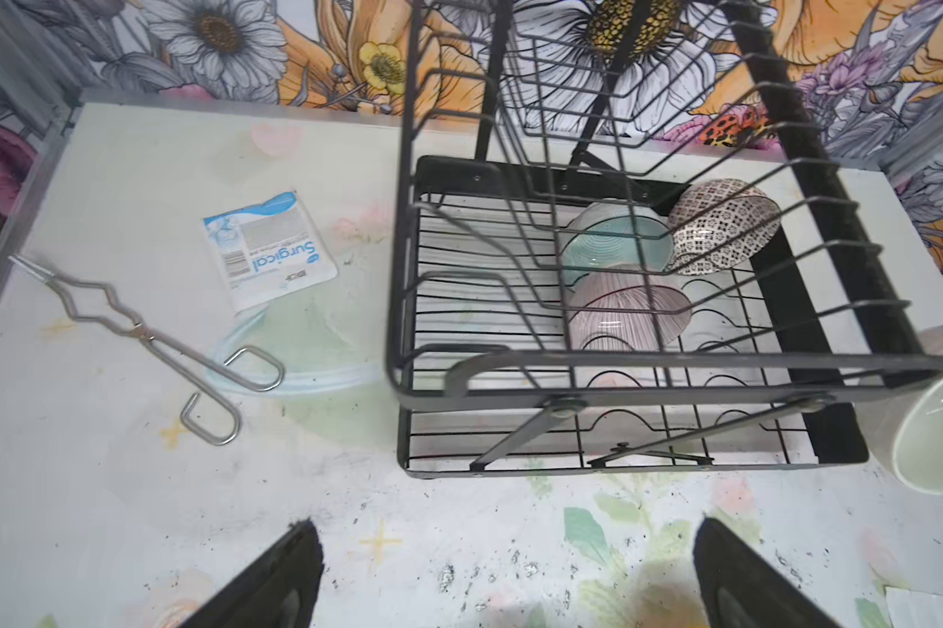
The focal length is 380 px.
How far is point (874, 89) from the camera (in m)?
0.547
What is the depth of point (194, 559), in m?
0.281
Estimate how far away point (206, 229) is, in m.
0.371
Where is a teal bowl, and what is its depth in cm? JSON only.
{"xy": [600, 215], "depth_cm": 34.2}
